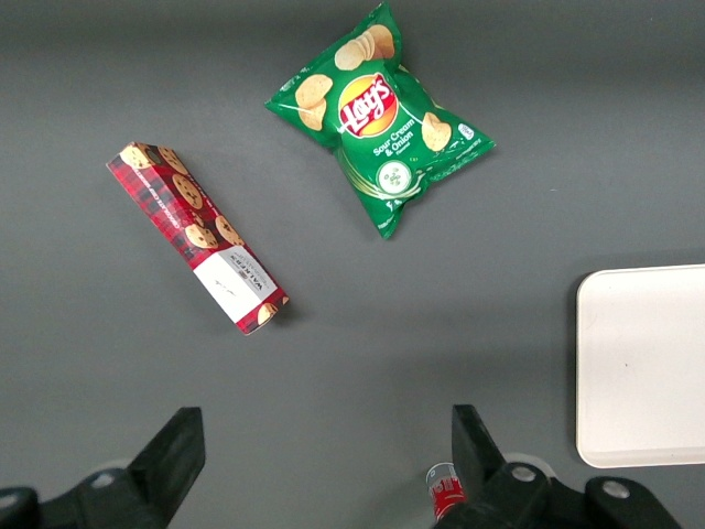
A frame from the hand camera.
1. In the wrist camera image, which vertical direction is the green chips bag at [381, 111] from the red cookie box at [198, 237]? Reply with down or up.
up
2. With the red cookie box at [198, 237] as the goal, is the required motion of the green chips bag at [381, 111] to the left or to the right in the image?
left
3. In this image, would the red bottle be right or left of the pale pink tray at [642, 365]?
left
